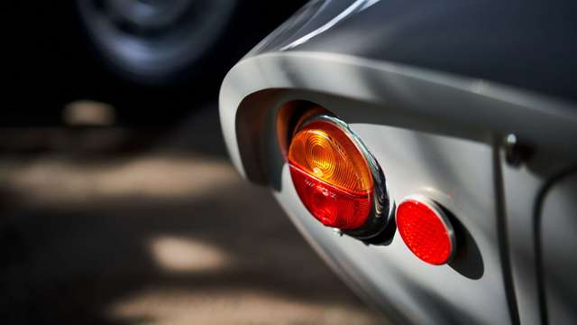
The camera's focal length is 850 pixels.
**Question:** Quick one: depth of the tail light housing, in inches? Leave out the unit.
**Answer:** 24.0

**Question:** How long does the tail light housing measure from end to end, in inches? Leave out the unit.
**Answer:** 4.1

